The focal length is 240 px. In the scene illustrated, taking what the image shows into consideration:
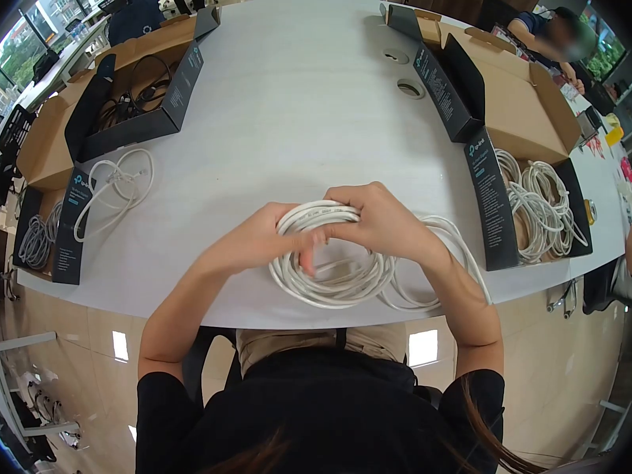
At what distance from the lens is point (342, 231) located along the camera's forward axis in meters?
0.237

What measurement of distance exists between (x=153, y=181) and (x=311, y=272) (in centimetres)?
31.7

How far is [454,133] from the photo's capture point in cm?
36.0

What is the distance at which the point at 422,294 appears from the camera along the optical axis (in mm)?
322

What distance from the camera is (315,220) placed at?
0.236 metres

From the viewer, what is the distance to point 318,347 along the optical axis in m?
0.438

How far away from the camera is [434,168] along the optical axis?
368mm

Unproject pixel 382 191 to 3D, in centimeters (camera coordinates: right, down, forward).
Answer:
(6.5, -4.4, 22.9)

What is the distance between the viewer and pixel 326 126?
0.379 meters

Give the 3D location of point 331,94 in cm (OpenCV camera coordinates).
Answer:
(3.0, -26.5, 39.5)

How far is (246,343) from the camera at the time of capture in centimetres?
48.8

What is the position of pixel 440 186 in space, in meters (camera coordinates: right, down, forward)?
(0.210, -0.085, 0.364)

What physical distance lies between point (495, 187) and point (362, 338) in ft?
1.289

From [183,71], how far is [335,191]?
0.403 metres

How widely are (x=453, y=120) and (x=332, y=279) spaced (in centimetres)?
35.3

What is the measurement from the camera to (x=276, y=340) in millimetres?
456
